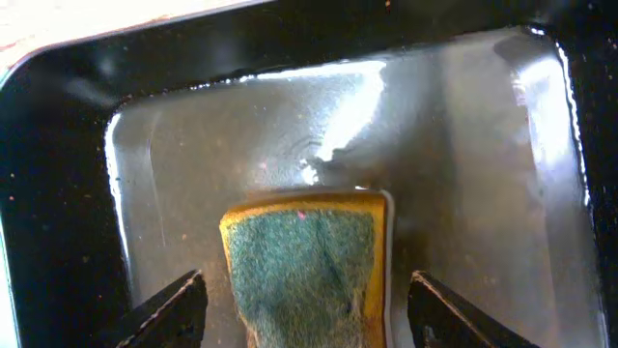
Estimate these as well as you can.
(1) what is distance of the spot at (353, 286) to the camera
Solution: 8.6 cm.
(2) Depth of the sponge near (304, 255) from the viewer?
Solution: 8.7 cm.
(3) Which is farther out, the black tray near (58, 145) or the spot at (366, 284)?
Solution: The black tray near (58, 145).
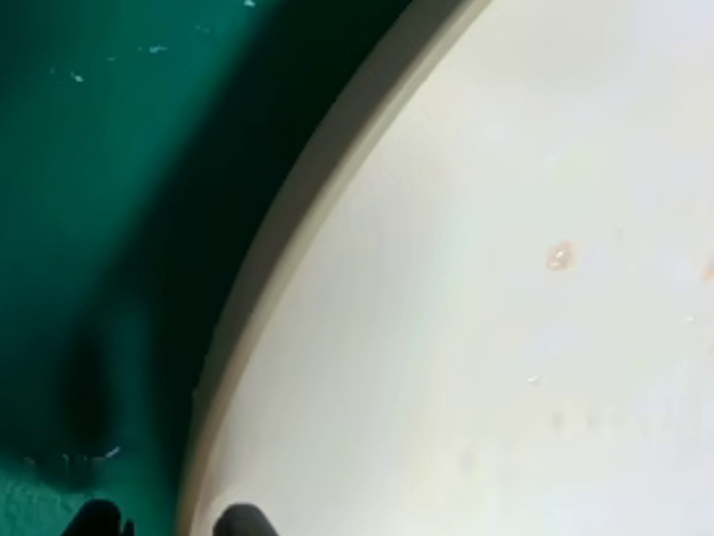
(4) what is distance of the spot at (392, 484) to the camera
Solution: 12.0 cm.
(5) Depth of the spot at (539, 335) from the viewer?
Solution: 12.1 cm.
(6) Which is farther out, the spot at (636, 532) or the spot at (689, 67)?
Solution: The spot at (636, 532).
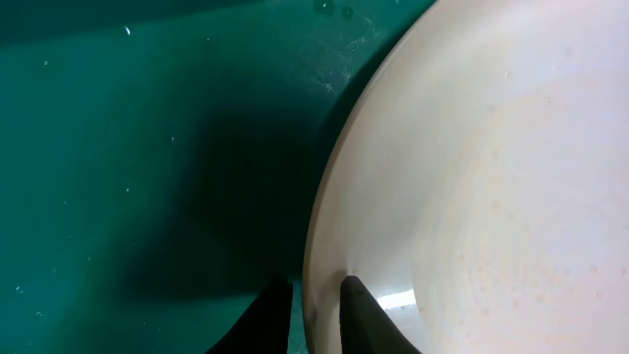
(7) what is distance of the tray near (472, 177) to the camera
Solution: 9.8 cm.
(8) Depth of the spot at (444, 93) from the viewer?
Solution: 9.2 cm.
